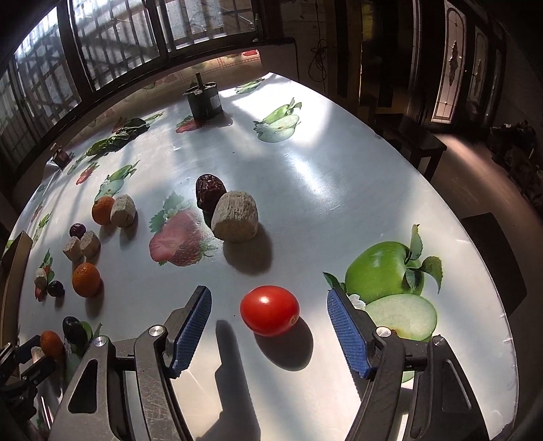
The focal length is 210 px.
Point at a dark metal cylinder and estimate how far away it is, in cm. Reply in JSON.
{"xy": [203, 98], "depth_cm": 29.0}
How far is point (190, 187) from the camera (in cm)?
20.5
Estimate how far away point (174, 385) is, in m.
0.10
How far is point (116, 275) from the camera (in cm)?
15.3
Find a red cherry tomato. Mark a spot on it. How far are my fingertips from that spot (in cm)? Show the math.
Where the fingertips would meet: pixel (269, 291), depth ~ 12.9 cm
Red cherry tomato: pixel (270, 314), depth ~ 9.9 cm
Ahead = object depth - fingertip depth = 9.9 - 12.9 = -3.0 cm
Right of the fingertips ~ 0.0 cm
Down from the fingertips ~ 0.4 cm
Total distance = sqrt(ahead**2 + right**2 + down**2) = sqrt((-3.0)**2 + 0.0**2 + 0.4**2) = 3.0 cm
